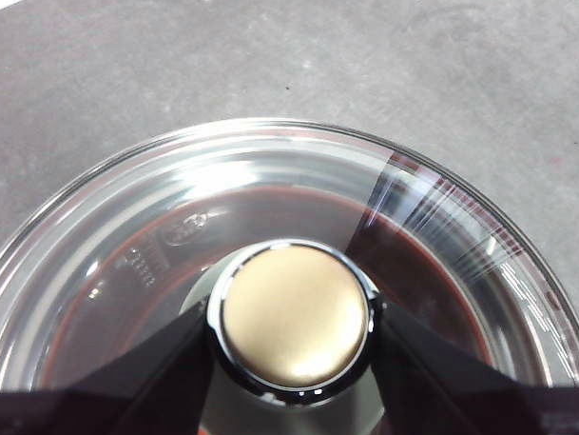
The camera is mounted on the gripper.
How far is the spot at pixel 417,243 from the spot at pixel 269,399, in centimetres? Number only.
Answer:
11.2
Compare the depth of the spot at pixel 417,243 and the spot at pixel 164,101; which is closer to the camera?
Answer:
spot at pixel 417,243
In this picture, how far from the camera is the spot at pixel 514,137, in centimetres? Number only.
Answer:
43.5
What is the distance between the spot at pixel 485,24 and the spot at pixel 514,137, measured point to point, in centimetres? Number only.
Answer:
17.1
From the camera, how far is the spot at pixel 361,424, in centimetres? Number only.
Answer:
12.1
